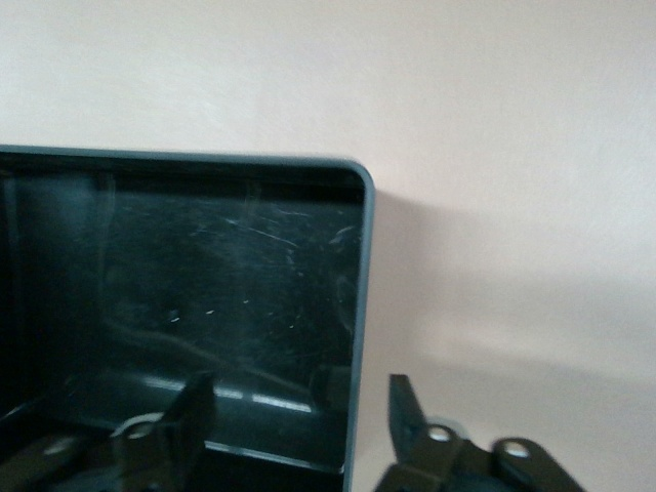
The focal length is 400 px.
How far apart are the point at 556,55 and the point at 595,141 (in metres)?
0.058

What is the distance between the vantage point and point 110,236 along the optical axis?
291 mm

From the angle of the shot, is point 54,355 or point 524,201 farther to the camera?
point 54,355

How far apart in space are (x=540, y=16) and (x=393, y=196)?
5.52 inches

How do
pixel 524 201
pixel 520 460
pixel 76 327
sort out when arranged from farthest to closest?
pixel 76 327, pixel 524 201, pixel 520 460

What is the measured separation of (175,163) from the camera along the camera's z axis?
22.1 centimetres

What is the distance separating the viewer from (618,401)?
26.5 centimetres

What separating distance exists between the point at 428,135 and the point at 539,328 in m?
0.150

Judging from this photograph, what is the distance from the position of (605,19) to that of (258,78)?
0.720 feet

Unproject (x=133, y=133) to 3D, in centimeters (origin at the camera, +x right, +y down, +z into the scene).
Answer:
(-15.2, -8.8, 30.3)

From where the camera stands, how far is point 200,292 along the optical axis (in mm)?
285

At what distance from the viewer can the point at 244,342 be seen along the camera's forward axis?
0.935ft

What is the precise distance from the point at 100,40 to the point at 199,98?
9.2cm

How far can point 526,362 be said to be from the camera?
10.74 inches

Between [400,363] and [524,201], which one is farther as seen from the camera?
[400,363]

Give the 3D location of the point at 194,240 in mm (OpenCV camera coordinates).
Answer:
(-96, -5, 279)

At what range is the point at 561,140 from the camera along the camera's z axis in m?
0.248

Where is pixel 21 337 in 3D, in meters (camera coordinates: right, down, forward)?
(-0.250, 0.073, 0.317)

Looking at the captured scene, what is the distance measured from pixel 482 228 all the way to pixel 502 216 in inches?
0.58

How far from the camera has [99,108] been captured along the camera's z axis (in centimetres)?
30.6

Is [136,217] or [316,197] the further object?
[136,217]

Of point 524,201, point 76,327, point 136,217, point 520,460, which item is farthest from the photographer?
point 76,327

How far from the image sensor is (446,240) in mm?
271
